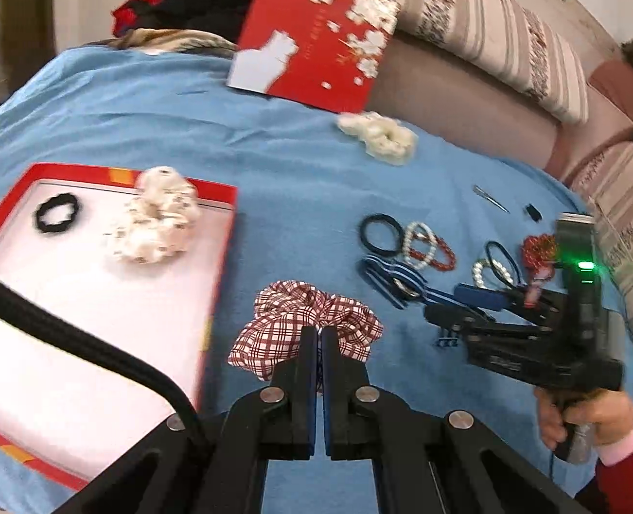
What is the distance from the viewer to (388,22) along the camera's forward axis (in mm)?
366

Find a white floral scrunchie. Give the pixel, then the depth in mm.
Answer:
(157, 223), 204 mm

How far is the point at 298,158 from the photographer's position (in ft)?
1.151

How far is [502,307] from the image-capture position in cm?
22.9

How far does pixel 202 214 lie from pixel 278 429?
22.9 cm

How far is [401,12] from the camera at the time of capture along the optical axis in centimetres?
38.0

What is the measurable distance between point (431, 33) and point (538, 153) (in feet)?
1.363

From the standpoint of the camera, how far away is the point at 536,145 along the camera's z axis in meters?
0.556

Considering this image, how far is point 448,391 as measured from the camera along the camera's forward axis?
226 mm

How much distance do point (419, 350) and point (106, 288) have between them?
270 millimetres

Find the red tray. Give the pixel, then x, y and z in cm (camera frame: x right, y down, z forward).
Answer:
(220, 189), at (-8.6, -6.1, 25.3)

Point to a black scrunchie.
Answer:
(57,213)

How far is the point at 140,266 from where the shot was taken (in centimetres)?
21.2

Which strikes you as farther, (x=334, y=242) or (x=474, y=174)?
(x=474, y=174)

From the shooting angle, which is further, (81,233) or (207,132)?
(207,132)

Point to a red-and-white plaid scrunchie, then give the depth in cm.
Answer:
(307, 315), 12.2 cm

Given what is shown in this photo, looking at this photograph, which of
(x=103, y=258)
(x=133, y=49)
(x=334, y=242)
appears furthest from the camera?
(x=133, y=49)

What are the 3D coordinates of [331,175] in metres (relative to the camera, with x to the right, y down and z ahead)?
(0.018, -0.097, 0.347)

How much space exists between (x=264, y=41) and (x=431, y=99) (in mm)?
350

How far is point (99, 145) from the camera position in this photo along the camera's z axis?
11.05 inches

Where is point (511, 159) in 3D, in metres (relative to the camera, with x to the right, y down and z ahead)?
(0.474, -0.237, 0.586)
